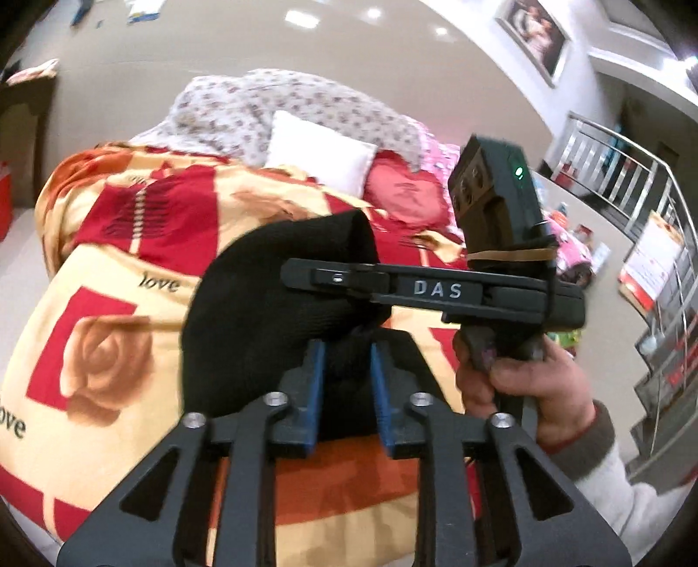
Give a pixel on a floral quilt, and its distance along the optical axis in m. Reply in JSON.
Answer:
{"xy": [283, 104], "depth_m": 0.800}

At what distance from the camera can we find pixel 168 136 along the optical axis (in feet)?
2.222

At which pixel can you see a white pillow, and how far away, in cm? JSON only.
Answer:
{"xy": [319, 152], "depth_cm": 82.4}

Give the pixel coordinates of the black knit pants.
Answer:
(262, 314)

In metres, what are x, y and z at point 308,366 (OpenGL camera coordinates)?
(-0.014, -0.031, -0.100)

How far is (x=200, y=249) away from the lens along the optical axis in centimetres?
32.8

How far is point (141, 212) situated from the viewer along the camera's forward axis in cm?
29.2

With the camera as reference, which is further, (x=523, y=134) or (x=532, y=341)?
(x=523, y=134)

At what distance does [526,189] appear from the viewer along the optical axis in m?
0.112

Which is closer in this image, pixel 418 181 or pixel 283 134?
pixel 283 134

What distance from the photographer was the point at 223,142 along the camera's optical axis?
0.758 metres

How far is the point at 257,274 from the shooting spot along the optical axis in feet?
0.486

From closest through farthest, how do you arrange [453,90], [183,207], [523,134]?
1. [183,207]
2. [453,90]
3. [523,134]

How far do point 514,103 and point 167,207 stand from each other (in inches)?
77.85

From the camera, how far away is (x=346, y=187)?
890 mm

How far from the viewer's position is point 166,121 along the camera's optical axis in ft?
2.234

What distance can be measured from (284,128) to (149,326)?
0.815 meters

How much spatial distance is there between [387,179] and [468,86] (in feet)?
2.924

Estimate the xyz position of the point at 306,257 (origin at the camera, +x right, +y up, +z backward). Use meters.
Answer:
(-0.022, 0.016, -0.150)
